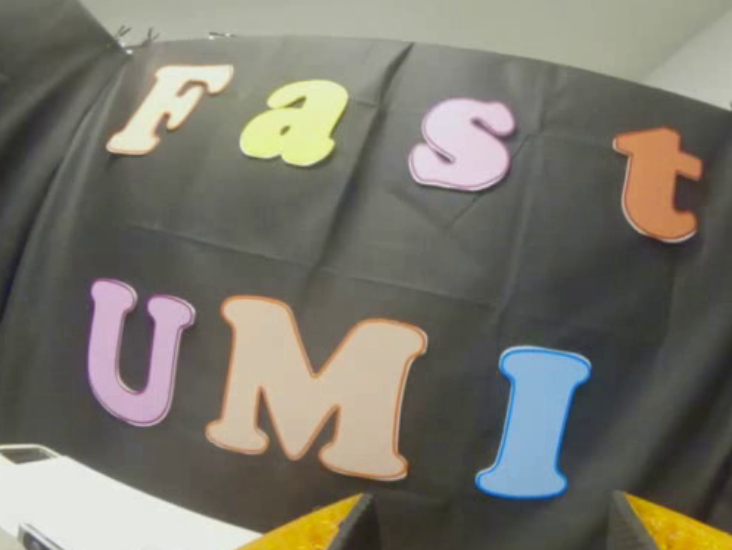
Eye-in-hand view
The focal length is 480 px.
Question: Which is closer to the camera if you compare the surface at (414, 6) and the surface at (217, 204)? Answer in JSON.
Answer: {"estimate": "surface at (217, 204)"}

Question: Which is closer to the camera if you compare the surface at (205, 509) and the surface at (678, 404)? Answer in JSON.
Answer: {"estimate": "surface at (678, 404)"}

Question: i need the depth for the surface at (500, 87)
Answer in centimeters. Answer in JSON.
Answer: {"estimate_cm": 87.5}

